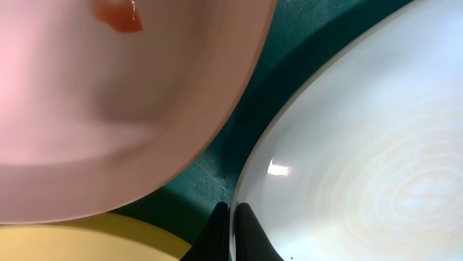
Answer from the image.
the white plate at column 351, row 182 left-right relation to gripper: Right
